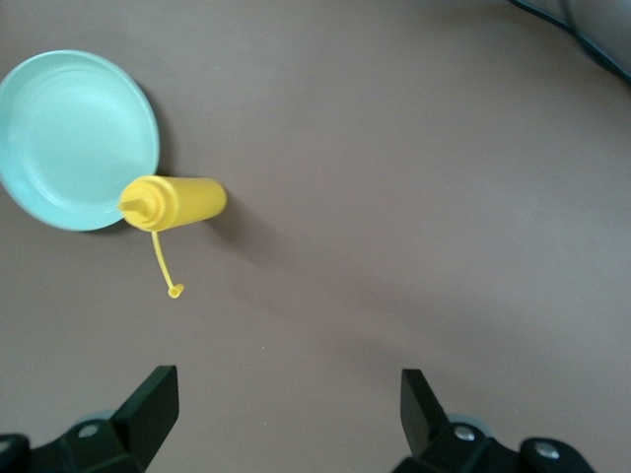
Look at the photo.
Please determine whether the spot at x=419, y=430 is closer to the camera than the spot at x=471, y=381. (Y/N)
Y
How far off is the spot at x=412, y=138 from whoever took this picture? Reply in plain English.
Looking through the camera, the spot at x=412, y=138 is about 42.4 cm away.
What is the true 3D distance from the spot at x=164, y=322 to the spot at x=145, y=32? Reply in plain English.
Taking depth into account, the spot at x=164, y=322 and the spot at x=145, y=32 are 34.5 cm apart.
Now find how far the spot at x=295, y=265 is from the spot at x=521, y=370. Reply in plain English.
The real-world distance between the spot at x=521, y=370 and the spot at x=295, y=265 is approximately 30.0 cm.
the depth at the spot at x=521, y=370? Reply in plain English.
The spot at x=521, y=370 has a depth from the camera of 45.7 cm.
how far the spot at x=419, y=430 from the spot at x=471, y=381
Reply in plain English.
Measured point to point, the spot at x=419, y=430 and the spot at x=471, y=381 are 39.5 cm apart.
